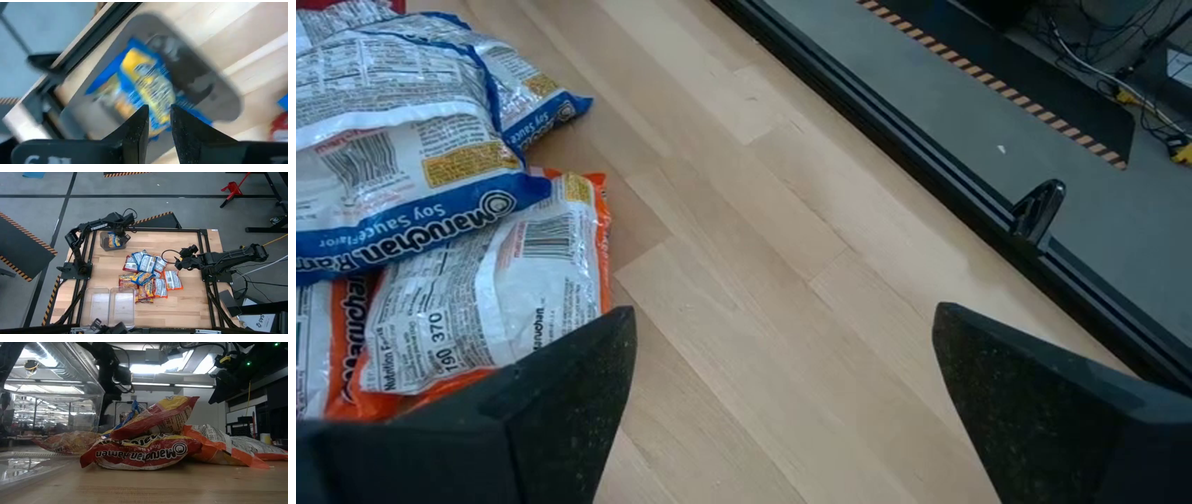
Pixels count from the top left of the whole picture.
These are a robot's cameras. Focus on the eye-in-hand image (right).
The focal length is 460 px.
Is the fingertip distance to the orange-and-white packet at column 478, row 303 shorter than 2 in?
no

